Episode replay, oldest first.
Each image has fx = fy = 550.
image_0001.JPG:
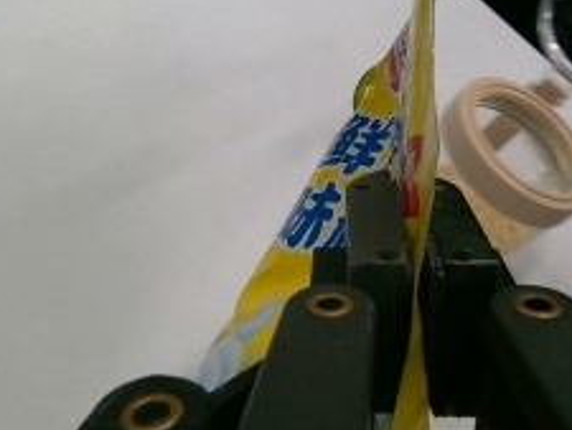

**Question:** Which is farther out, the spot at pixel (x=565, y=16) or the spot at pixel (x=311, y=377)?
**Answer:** The spot at pixel (x=565, y=16)

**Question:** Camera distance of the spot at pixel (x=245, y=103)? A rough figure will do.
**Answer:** 33 centimeters

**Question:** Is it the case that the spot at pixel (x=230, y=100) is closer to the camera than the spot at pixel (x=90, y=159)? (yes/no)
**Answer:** No

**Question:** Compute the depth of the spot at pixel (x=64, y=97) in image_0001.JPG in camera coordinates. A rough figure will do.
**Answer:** 28 centimeters

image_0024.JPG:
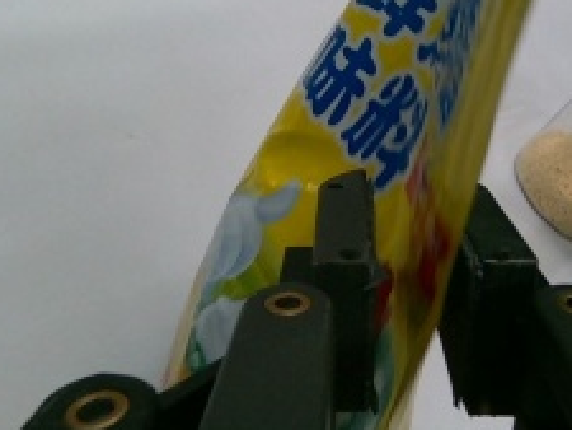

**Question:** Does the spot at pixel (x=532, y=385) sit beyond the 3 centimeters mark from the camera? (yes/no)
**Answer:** Yes

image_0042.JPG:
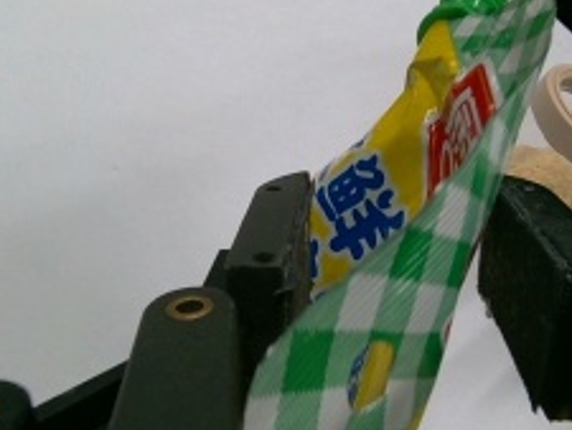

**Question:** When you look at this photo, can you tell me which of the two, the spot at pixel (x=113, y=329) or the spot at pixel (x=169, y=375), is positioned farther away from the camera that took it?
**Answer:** The spot at pixel (x=113, y=329)

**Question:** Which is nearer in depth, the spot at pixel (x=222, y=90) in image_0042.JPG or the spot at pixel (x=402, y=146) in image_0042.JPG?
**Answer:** The spot at pixel (x=402, y=146) in image_0042.JPG

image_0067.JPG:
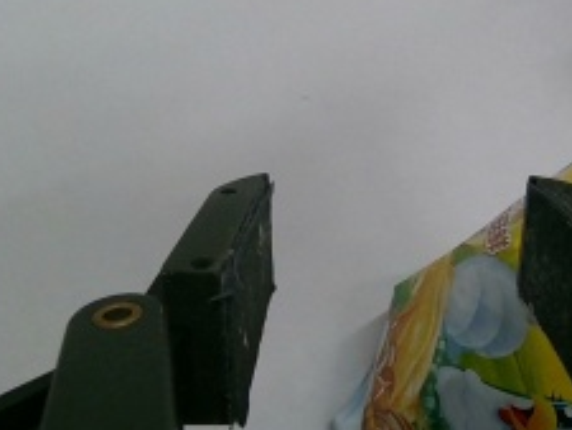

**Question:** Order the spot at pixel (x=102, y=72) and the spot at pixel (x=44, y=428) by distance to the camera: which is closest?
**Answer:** The spot at pixel (x=44, y=428)

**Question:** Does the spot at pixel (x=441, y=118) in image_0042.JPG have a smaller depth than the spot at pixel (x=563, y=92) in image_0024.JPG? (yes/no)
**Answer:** Yes

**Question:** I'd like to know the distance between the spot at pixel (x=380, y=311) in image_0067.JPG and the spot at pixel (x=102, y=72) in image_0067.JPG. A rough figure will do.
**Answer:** 15 centimeters

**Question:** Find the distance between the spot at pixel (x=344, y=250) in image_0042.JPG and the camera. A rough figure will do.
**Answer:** 12 centimeters

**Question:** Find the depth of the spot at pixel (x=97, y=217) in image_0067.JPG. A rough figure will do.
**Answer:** 20 centimeters

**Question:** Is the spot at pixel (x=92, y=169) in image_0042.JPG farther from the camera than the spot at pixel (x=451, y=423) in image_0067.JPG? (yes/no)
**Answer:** Yes

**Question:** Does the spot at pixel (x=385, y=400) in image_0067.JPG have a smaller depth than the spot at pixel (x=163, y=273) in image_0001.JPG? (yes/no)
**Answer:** Yes

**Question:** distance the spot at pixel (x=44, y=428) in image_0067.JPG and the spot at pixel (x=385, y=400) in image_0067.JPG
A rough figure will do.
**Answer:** 12 centimeters

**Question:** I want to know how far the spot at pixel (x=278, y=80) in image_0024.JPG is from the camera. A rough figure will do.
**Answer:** 30 centimeters

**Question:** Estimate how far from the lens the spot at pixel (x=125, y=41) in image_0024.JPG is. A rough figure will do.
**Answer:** 28 centimeters

